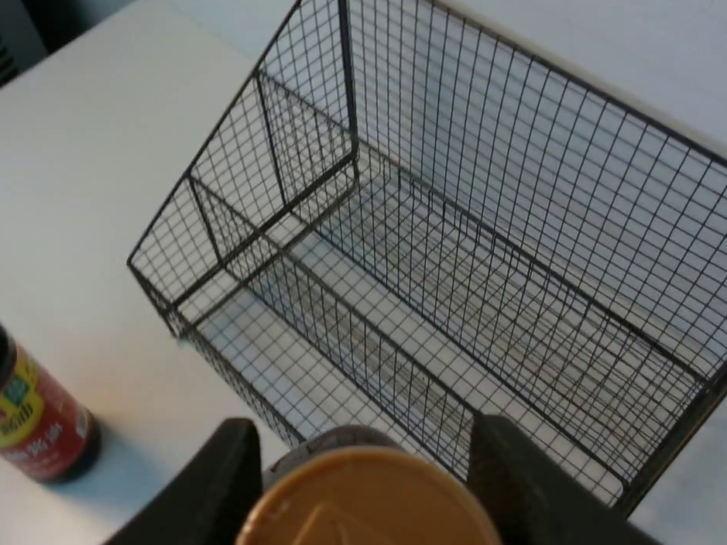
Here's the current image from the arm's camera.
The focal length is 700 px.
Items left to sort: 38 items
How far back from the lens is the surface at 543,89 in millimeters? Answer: 496 mm
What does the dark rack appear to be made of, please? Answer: It appears to be made of metal wire mesh.
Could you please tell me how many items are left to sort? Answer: There are 38 items left to sort.
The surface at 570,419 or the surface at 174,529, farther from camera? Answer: The surface at 570,419
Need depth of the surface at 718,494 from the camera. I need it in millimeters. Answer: 539 mm
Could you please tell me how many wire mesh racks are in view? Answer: One rack
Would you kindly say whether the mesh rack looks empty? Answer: Yes, it does
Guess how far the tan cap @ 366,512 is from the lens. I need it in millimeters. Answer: 80 mm
